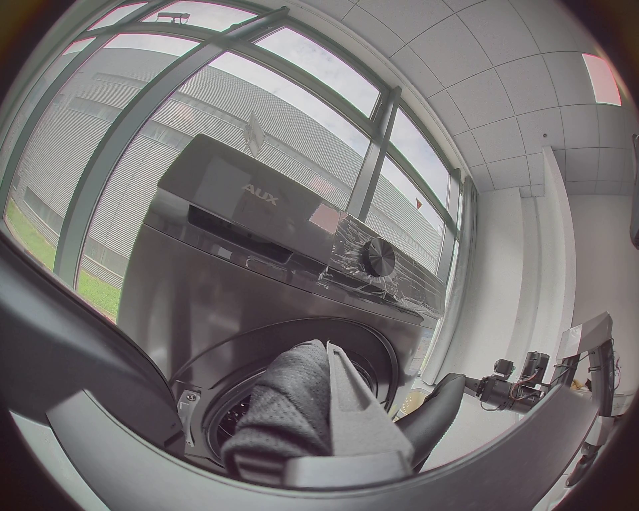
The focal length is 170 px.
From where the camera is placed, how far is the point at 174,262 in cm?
14.5

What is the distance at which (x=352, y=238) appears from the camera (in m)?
0.24

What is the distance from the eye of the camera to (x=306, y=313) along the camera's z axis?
0.694ft

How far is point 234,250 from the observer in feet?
0.56

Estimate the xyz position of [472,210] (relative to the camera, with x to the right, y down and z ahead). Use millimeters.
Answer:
(2120, -615, 1867)

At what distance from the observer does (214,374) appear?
167mm

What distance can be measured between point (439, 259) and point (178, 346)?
237.7 centimetres

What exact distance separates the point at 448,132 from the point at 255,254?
2.59 m

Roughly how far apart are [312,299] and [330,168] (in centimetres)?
116.1

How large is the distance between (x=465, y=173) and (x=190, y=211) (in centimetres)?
320.6

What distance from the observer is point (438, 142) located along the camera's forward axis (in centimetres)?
175.1

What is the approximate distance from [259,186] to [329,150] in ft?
3.89

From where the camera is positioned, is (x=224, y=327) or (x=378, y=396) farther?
(x=378, y=396)

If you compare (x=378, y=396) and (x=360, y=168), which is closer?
(x=378, y=396)

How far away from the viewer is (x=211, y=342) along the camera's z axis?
0.16 meters

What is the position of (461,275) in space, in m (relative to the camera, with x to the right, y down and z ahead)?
(1.715, 0.249, 1.708)

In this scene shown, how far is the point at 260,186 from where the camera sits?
0.591 feet

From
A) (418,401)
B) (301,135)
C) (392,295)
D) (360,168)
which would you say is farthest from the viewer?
(360,168)

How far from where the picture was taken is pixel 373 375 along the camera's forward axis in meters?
0.29

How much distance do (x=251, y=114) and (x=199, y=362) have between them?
126.1 cm

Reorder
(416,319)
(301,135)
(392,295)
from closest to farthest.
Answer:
(392,295), (416,319), (301,135)

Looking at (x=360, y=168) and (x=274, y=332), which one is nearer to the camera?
(x=274, y=332)

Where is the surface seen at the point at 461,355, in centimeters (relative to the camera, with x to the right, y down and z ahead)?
(176.9, 125.9, 156.4)
